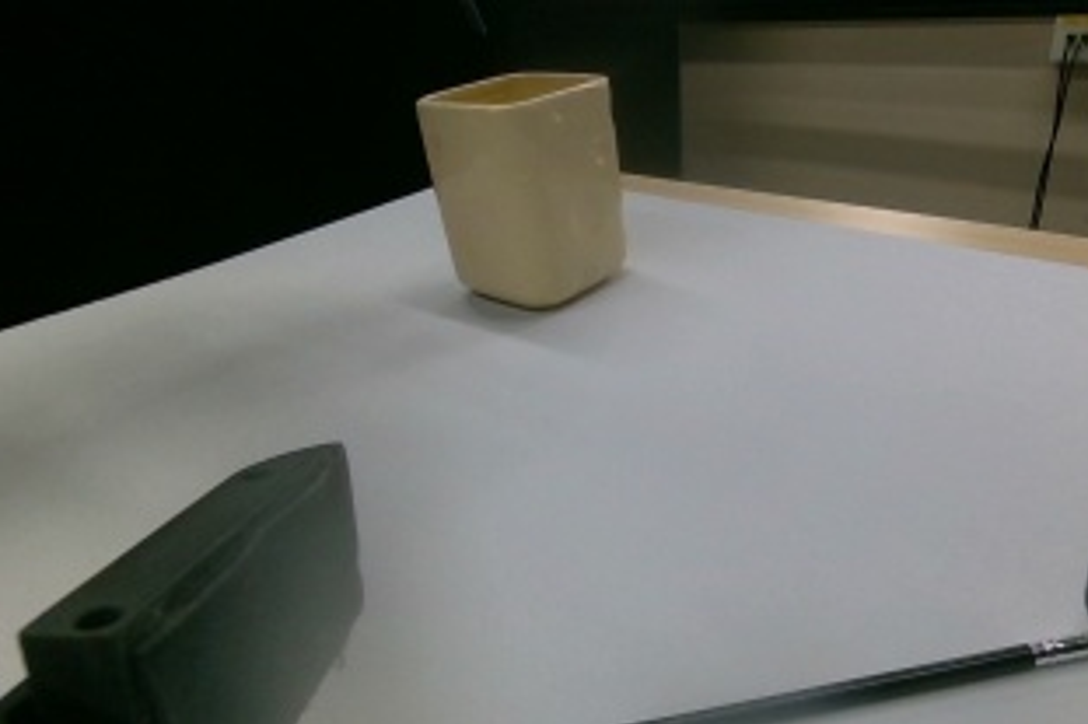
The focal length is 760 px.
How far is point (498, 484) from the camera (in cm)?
29.1
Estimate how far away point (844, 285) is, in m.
0.412
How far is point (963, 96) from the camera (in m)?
1.395
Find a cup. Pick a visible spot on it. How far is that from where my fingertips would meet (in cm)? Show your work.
Where the fingertips would meet: pixel (712, 462), depth ≈ 11.2 cm
Cup: pixel (516, 131), depth ≈ 36.4 cm
Forward = object depth − fingertip depth = 36.4 − 11.2 = 25.2 cm
Right of the fingertips ≈ -7.4 cm
Down from the fingertips ≈ -14.4 cm
Total distance = √(forward² + right² + down²) = √(25.2² + (-7.4)² + (-14.4)²) = 30.0 cm
